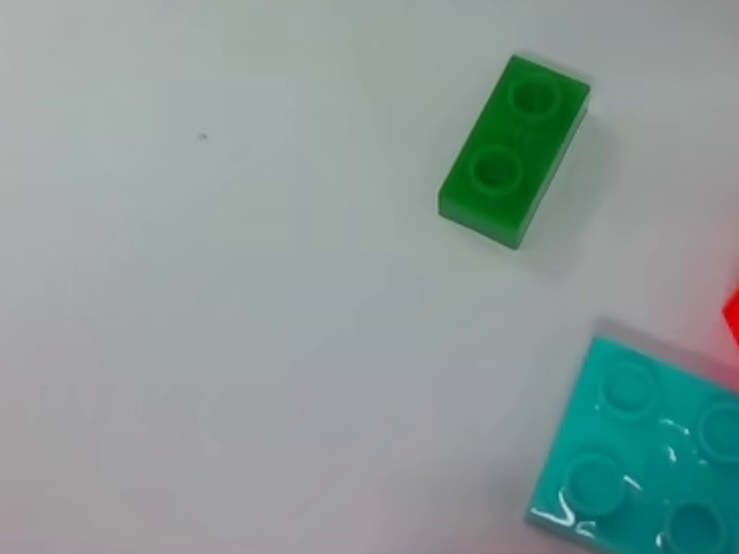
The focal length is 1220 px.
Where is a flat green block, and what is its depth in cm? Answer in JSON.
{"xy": [515, 148], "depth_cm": 21.6}
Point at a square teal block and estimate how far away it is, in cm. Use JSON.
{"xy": [659, 455], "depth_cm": 19.3}
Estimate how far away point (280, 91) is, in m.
0.24
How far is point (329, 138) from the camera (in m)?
0.23
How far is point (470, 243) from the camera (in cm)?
21.9
